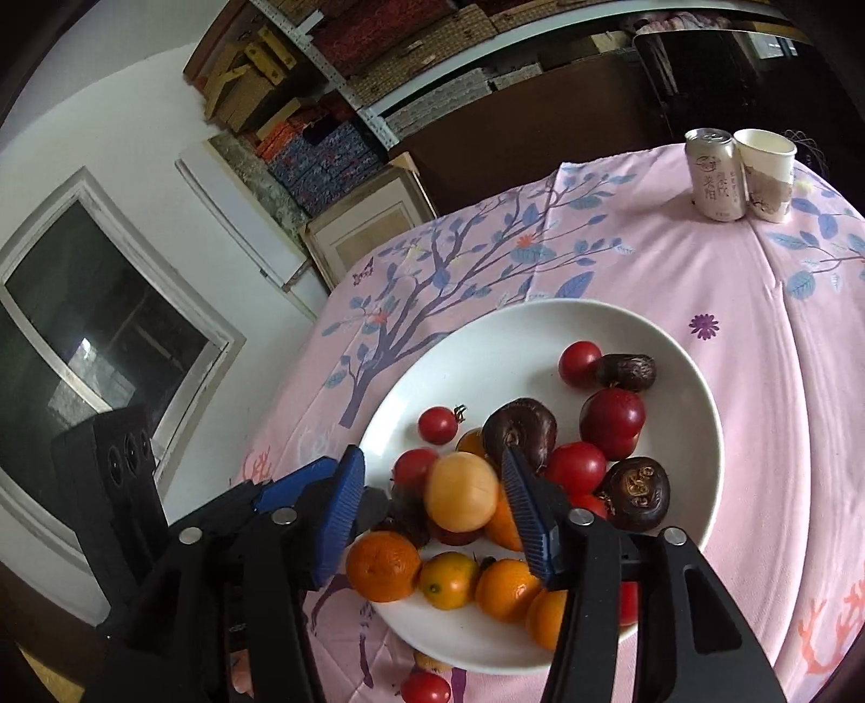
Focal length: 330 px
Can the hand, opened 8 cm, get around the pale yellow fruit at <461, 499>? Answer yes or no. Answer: yes
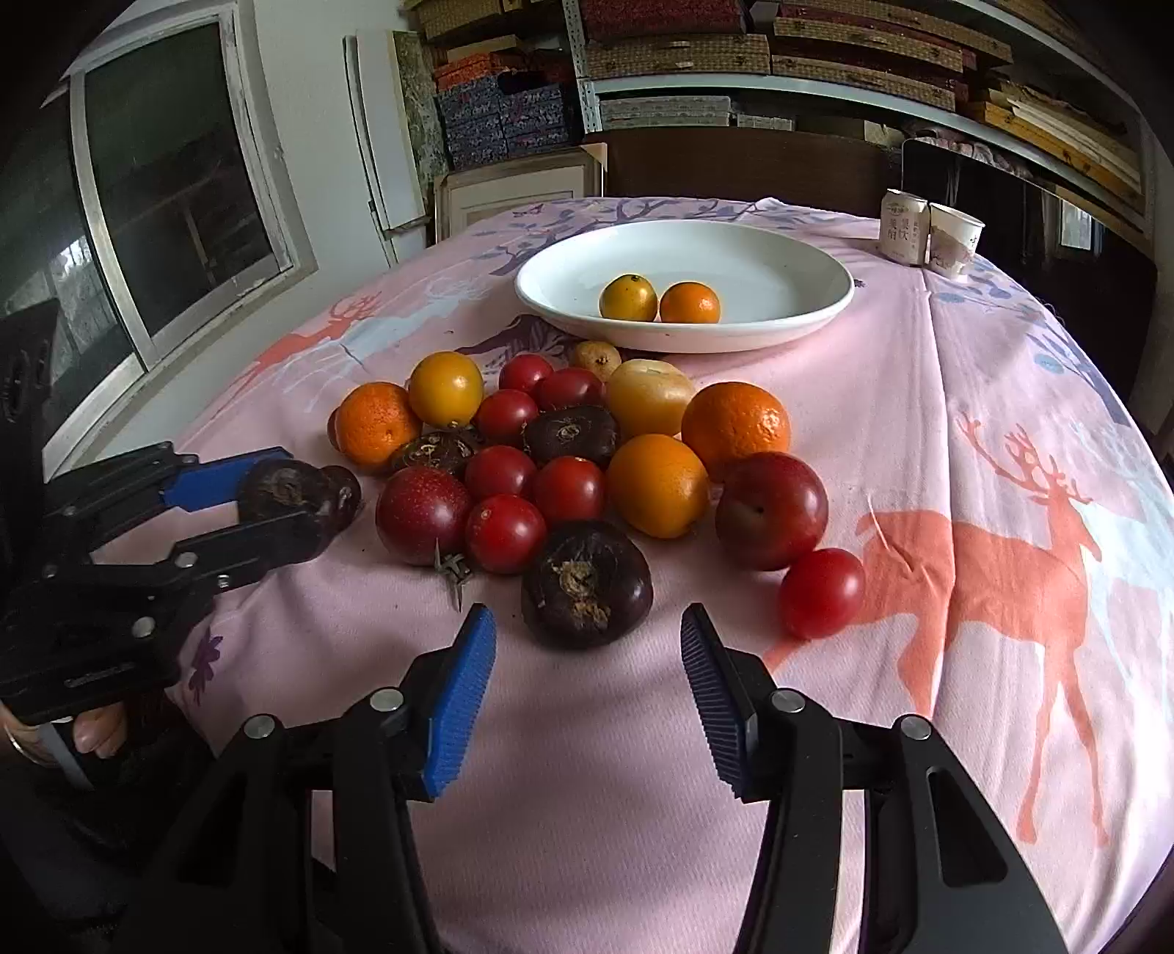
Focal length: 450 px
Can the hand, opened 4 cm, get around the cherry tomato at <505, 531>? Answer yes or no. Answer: yes
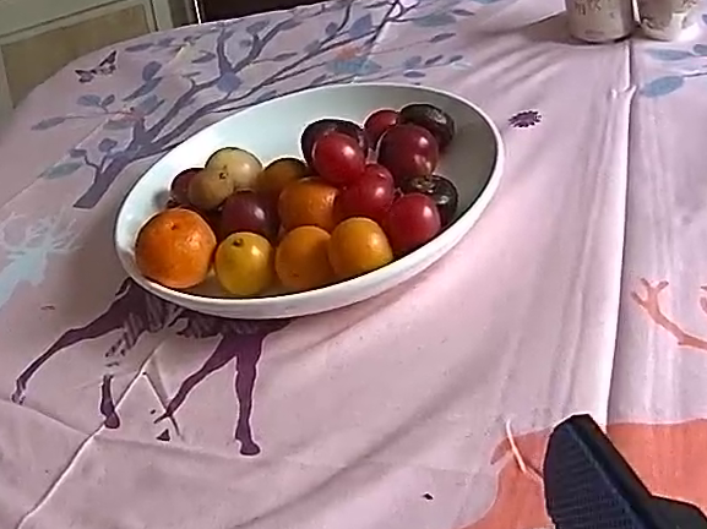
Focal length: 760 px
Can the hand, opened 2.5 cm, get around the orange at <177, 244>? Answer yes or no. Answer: no
